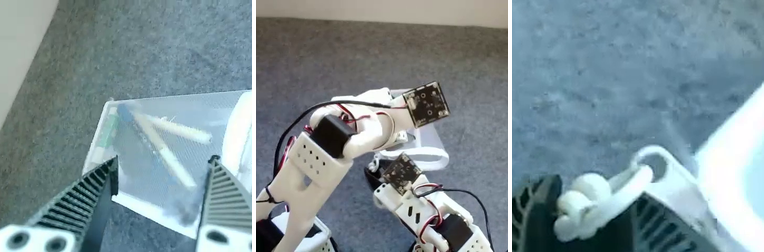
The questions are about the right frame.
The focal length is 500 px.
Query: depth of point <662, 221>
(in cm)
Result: Close to 11.1 centimeters.
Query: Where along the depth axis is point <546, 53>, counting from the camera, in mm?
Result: Around 289 millimeters.
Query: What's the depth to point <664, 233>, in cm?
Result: It's 10.6 centimeters away.
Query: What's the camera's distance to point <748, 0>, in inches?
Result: 13.6 inches, roughly.
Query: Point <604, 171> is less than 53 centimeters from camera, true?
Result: Yes.
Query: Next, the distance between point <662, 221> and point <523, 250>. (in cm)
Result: approx 3.0 centimeters
